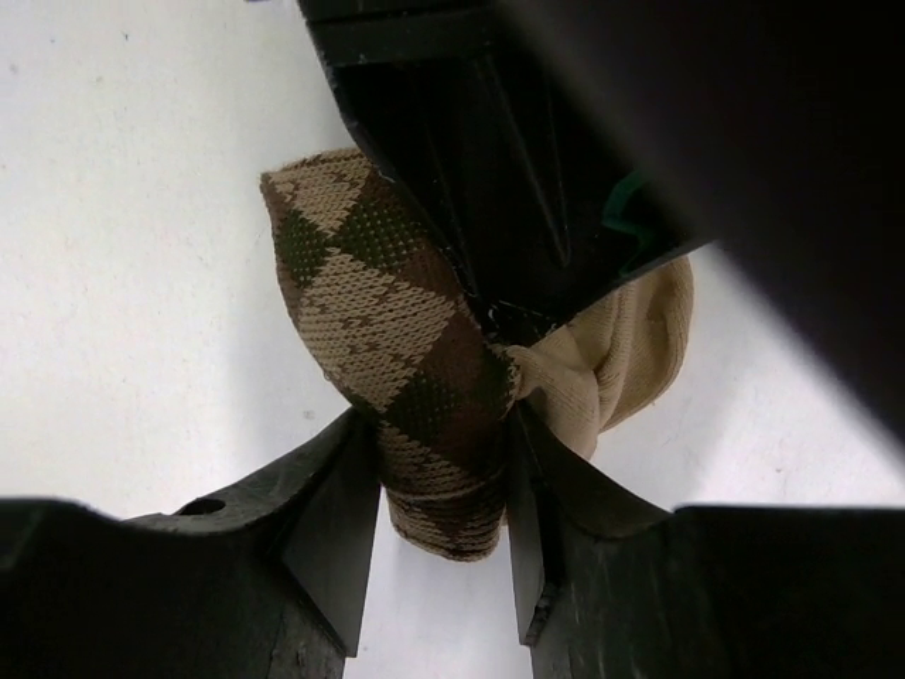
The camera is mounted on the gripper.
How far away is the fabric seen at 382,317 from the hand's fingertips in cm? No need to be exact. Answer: 5cm
